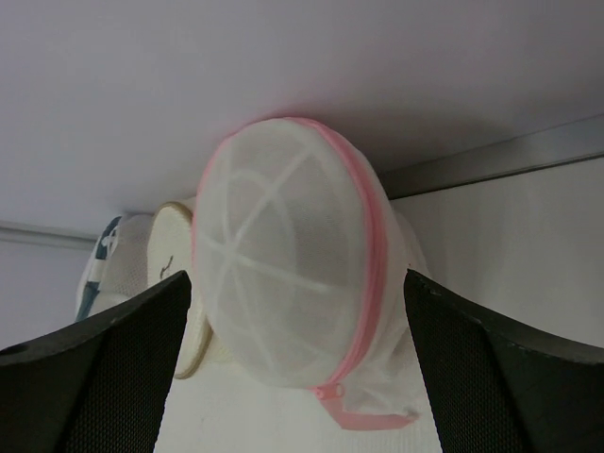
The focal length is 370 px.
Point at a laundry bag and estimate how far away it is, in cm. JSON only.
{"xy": [303, 255], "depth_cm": 17.4}
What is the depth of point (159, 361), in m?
0.115
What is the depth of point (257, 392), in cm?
34.0
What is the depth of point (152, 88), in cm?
17.9
